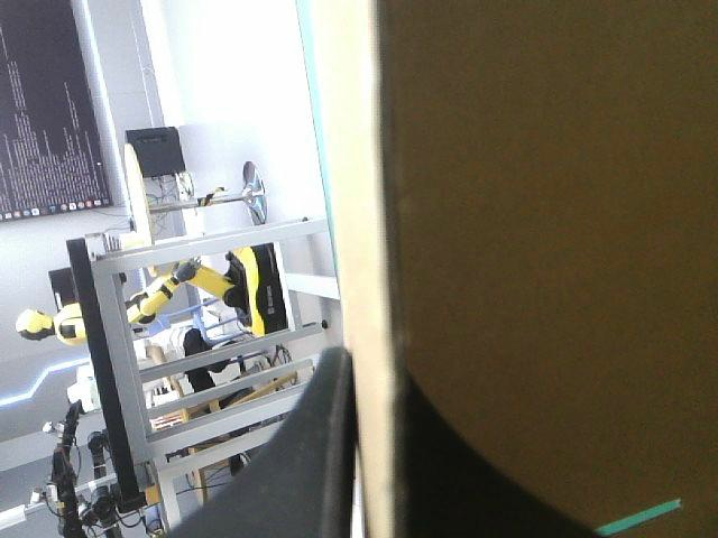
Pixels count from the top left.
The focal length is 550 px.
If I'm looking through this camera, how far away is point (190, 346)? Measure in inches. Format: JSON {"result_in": 137.8}
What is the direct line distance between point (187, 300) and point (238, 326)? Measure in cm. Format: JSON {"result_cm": 91.4}
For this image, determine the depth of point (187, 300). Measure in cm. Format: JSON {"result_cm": 428.4}
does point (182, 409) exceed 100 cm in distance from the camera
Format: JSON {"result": true}
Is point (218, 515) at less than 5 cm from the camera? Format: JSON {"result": false}
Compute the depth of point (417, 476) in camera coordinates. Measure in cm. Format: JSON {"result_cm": 7.0}
